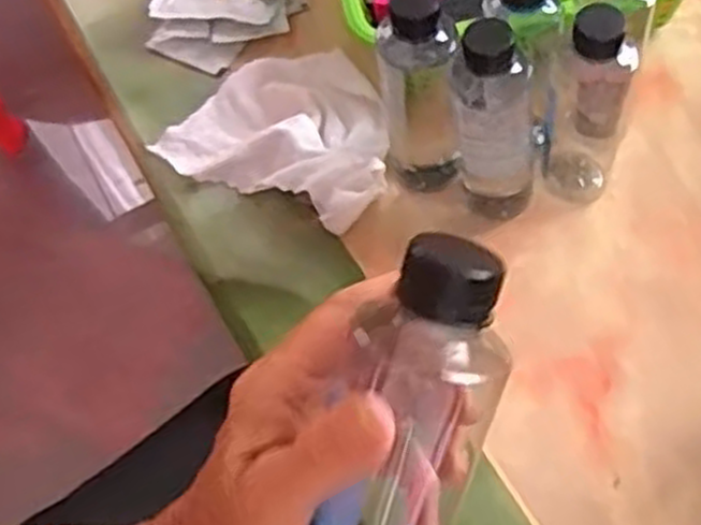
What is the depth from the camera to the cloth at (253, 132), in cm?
67.7
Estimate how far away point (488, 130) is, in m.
0.564
